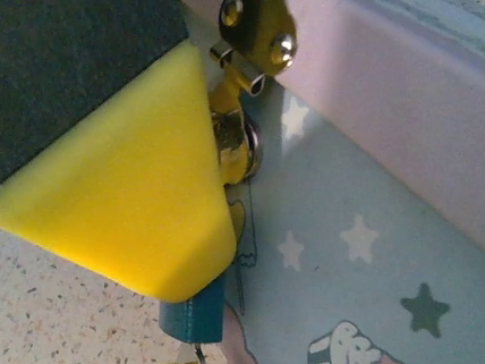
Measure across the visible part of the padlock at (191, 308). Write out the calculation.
Actual size: about 1.3 cm
Endpoints: (160, 308), (223, 308)
Size in the image = 223 - 160 = 63 px
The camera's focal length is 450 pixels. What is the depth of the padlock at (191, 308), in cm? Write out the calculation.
Depth = focal length * actual size / size in the image = 450 * 1.3 / 63 = 9.3 cm
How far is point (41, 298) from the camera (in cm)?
19.9
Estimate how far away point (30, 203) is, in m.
0.052
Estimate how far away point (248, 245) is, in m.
0.089
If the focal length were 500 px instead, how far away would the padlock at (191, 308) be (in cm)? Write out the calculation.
Depth = focal length * actual size / size in the image = 500 * 1.3 / 63 = 10.3 cm
